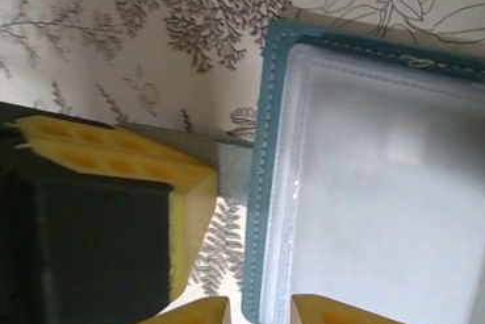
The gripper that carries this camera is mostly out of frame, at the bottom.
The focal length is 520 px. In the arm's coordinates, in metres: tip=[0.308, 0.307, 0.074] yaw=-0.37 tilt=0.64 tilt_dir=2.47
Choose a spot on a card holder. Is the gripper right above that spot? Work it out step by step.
Card holder: at (439, 191)
Going straight down, the gripper lands at: (371, 218)
Error right in the image ~ 0.016 m
Error up in the image ~ 0.011 m
Image right, in the arm's axes = (cos(yaw), sin(yaw)) = (cos(-0.37), sin(-0.37)) = (0.932, -0.362)
Image up, in the arm's axes = (-sin(yaw), cos(yaw)) = (0.362, 0.932)
Move = error right * image right + error up * image up = 0.016 * (0.932, -0.362) + 0.011 * (0.362, 0.932) = (0.019, 0.004) m
Goal = tip + move = (0.308, 0.307) + (0.019, 0.004) = (0.327, 0.311) m
Length of the move = sqrt(0.019**2 + 0.004**2) = 0.019 m
Lined up (within 0.02 m)? 0.019 < 0.02, so yes
